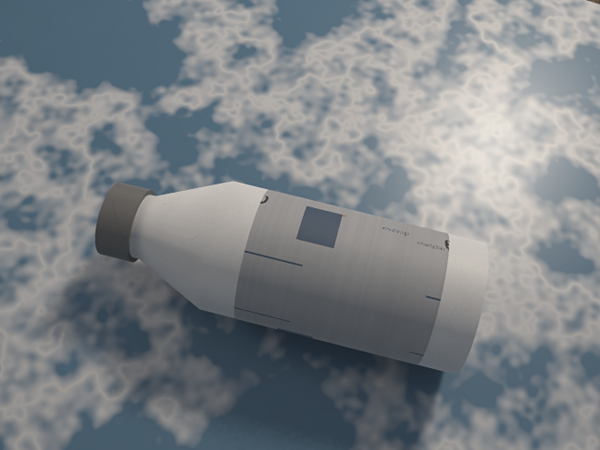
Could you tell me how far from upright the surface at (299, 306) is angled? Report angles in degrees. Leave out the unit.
32
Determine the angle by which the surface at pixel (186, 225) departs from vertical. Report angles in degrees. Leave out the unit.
63
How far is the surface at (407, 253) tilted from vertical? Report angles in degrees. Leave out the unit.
82
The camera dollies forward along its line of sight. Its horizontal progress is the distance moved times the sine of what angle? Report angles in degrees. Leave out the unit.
27
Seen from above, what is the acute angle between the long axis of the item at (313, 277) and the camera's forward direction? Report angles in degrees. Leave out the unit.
81
